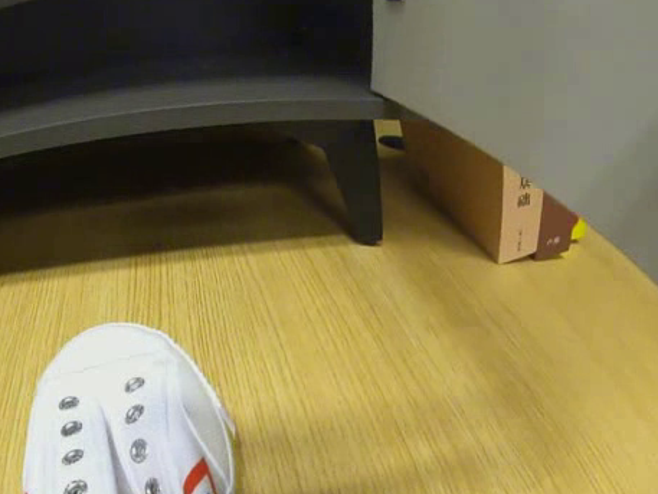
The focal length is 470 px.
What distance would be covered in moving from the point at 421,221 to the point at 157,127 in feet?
0.783

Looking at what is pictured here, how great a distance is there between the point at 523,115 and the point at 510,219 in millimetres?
186

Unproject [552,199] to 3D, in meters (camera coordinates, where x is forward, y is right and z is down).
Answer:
(0.359, 0.193, -0.053)

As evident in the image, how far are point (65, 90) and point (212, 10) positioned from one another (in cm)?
23.4

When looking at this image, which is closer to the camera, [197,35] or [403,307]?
[403,307]

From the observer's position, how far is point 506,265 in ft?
1.178

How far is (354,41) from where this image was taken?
336 mm

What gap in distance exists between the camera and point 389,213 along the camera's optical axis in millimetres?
401

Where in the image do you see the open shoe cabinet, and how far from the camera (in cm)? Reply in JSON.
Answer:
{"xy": [84, 121], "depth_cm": 22.7}

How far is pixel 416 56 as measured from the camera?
23.2 cm

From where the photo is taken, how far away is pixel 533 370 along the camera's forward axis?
0.858ft

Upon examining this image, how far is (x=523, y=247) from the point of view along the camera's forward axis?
0.362 metres

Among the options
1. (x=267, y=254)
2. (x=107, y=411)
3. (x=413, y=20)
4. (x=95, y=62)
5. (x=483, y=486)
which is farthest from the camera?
(x=95, y=62)

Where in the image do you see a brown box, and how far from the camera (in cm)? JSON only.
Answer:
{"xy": [480, 193], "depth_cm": 36.4}

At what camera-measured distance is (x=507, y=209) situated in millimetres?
341

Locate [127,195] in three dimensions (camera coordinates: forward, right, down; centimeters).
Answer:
(39.3, -18.2, -6.0)

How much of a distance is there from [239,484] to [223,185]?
31.3 centimetres

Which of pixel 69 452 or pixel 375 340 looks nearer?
pixel 69 452

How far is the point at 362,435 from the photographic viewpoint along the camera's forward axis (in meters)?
0.208
